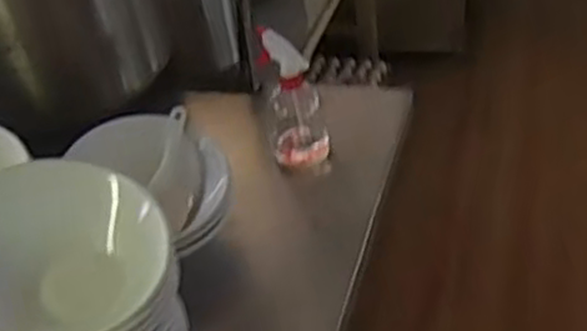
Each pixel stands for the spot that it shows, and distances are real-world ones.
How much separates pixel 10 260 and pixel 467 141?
157.8cm

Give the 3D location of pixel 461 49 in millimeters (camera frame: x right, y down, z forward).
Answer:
(491, -339, 2316)

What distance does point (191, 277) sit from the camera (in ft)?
3.261

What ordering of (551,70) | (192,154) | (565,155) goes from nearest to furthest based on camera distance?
1. (192,154)
2. (565,155)
3. (551,70)

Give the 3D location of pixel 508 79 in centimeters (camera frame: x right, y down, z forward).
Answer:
(61.5, -24.6, 226.2)

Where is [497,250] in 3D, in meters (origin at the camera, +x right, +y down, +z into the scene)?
(0.473, 0.197, 1.835)

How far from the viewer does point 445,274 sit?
1.790m

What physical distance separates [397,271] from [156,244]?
1.111m

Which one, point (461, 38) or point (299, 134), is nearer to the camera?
point (299, 134)

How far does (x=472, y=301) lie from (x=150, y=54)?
90.3 cm

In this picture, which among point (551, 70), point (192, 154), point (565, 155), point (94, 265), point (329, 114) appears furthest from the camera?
point (551, 70)

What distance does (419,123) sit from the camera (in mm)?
2230

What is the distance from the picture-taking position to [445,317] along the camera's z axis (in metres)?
1.673

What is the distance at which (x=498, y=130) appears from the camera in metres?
2.157

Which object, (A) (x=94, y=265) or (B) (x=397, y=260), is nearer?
(A) (x=94, y=265)

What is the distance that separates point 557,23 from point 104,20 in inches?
63.59

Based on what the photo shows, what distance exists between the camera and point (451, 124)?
220.0 centimetres

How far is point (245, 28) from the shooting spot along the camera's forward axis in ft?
3.906

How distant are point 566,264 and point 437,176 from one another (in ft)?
1.376

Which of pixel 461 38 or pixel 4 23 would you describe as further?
pixel 461 38

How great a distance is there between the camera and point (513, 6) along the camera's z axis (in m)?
2.408

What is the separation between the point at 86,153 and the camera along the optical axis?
969 millimetres

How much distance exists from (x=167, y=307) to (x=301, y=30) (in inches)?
48.73
